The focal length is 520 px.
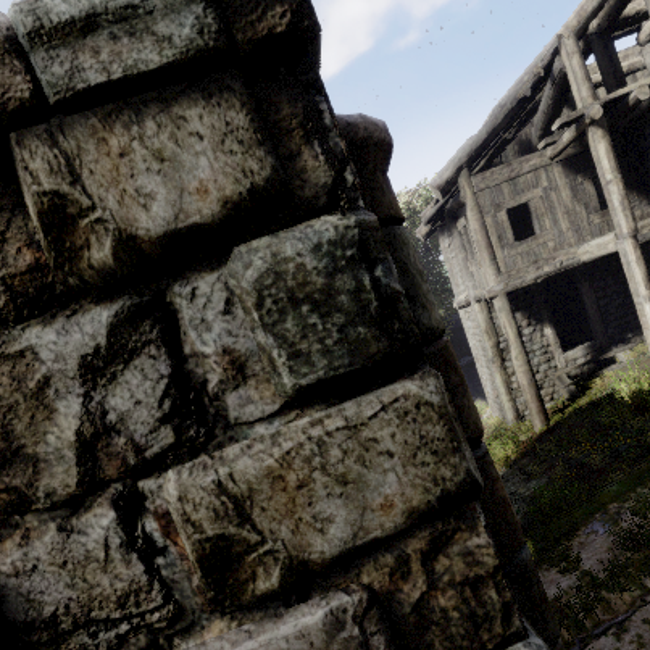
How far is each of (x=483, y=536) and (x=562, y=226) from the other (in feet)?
44.1

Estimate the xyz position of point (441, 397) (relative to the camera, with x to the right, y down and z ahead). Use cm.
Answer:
(46, 29, 195)

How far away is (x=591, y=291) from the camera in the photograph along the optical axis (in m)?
15.4

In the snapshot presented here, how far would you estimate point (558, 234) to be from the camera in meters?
13.6

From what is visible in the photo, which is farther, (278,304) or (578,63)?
(578,63)

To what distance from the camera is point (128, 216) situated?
192 cm

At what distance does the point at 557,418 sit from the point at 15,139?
540 inches

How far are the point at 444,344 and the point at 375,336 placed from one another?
3.15 ft

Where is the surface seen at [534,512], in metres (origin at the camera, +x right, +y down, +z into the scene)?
(3.92, 3.50, 8.94)

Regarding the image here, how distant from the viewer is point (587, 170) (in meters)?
13.5

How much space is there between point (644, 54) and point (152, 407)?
1903 cm

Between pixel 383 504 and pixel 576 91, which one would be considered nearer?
pixel 383 504

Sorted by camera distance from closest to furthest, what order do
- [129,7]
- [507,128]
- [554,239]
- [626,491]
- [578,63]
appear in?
1. [129,7]
2. [626,491]
3. [578,63]
4. [554,239]
5. [507,128]

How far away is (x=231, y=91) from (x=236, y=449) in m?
1.29

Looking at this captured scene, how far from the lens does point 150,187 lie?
6.35 ft

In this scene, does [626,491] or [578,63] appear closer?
[626,491]

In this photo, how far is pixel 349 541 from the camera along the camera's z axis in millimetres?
1891

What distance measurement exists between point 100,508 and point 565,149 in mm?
13655

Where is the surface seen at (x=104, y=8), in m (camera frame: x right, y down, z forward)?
(-0.70, -1.01, 1.89)

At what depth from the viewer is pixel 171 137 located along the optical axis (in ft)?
6.40

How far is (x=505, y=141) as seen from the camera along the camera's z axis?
51.7 feet

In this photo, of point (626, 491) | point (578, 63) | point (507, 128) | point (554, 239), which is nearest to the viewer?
point (626, 491)

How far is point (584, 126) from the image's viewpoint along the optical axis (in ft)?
37.0
